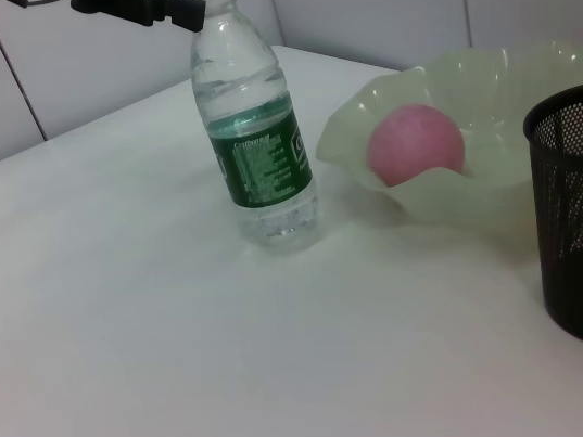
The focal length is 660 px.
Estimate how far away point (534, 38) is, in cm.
53.4
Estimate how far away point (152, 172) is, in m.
0.65
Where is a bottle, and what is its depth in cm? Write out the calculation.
Location: (239, 81)
Opposite edges: (202, 118), (288, 94)
Size in pixels = √((288 − 202)² + (118 − 94)²) = 89 px
Actual size ≈ 6.0 cm
Depth = focal length × actual size / size in pixels = 660 × 6.0 / 89 = 44.5 cm
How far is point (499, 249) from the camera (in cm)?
39.3
